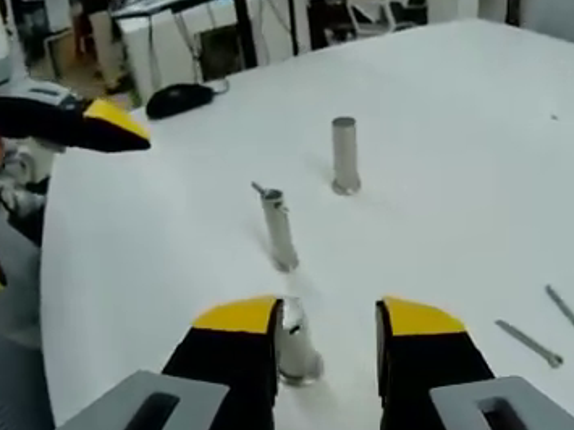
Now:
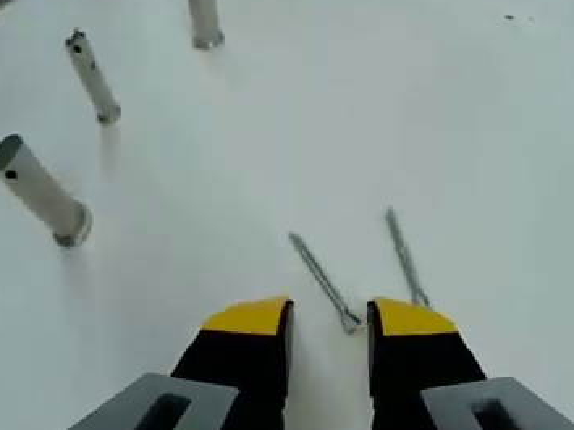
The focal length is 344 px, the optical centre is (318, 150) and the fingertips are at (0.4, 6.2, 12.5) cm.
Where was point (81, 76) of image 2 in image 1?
[272, 230]
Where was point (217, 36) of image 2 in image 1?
[356, 181]
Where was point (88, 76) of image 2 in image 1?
[280, 229]
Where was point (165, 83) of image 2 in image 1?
[327, 228]
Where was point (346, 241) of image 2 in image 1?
[533, 315]
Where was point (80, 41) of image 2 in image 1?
[279, 197]
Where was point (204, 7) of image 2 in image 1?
[349, 157]
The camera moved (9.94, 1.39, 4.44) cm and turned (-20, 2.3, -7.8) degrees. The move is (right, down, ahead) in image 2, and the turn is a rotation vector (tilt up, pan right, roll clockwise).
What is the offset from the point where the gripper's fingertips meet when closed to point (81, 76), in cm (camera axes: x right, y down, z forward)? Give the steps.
In image 1: (272, 230)
Lens distortion: too large to triangulate
Depth by eye ≈ 16.0 cm
Right of the camera ≈ -13.6 cm
Down from the camera ≈ -4.2 cm
Offset = (right, down, depth) − fingertips = (-13.6, -4.2, 16.0) − (0.4, 6.2, 12.5) = (-14.0, -10.4, 3.5) cm
Is that point where the fingertips would close? no
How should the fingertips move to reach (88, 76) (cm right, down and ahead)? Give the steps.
In image 1: (280, 229)
Lens distortion: too large to triangulate
Depth by eye ≈ 16.1 cm
Right of the camera ≈ -13.2 cm
Down from the camera ≈ -4.2 cm
Offset = (right, down, depth) − fingertips = (-13.2, -4.2, 16.1) − (0.4, 6.2, 12.5) = (-13.6, -10.4, 3.6) cm
Is that point where the fingertips would close? no
